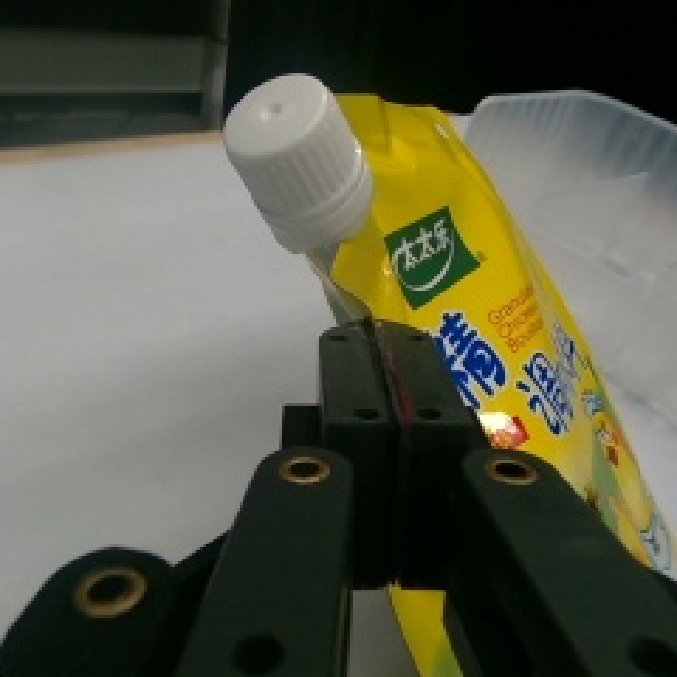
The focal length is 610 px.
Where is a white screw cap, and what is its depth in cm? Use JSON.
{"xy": [291, 145], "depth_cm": 12.9}
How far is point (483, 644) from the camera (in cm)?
6.9
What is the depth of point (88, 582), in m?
0.06
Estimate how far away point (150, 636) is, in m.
0.05
